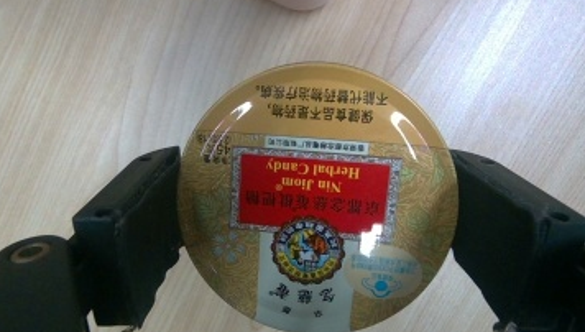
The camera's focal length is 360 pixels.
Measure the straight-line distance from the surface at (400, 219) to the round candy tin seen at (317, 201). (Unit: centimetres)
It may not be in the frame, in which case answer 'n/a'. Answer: About 2.0 cm.
